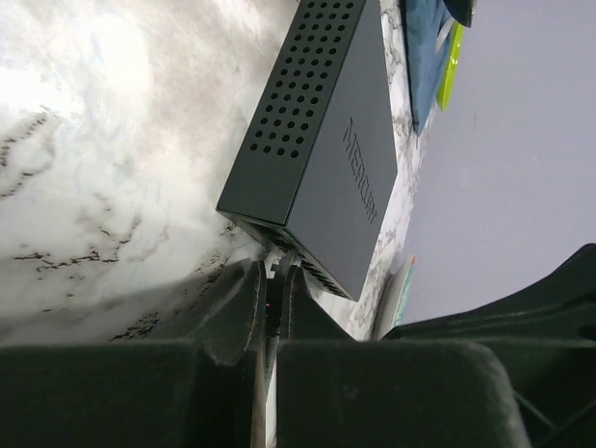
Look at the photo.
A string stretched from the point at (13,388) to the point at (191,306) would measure 90 millimetres.
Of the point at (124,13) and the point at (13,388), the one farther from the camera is the point at (124,13).
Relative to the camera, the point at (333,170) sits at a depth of 138 millimetres.
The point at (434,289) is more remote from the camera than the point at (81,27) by 653 millimetres.
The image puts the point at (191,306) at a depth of 120 millimetres.
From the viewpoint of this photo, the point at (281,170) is 117 millimetres away.
